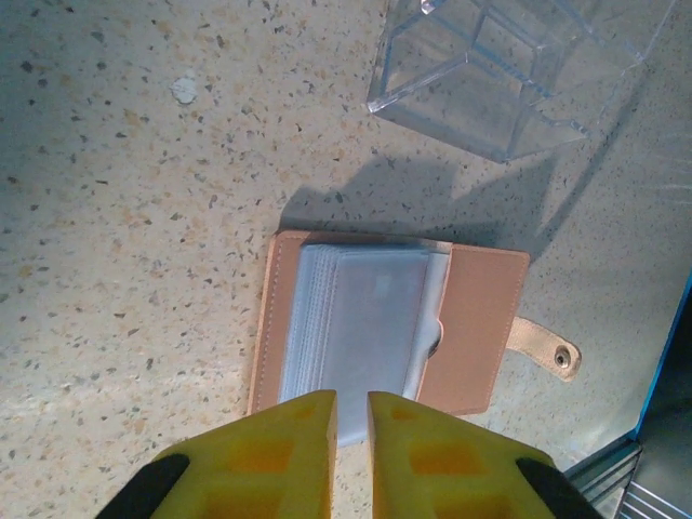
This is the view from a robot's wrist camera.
Question: If someone looks at a mirrored copy of this photo, which side, right or left, should they search for the tray at x=509, y=76?
Answer: Left

Question: Which side border of the image, right or left, has less space between it and the card holder at x=481, y=325?
Answer: Right

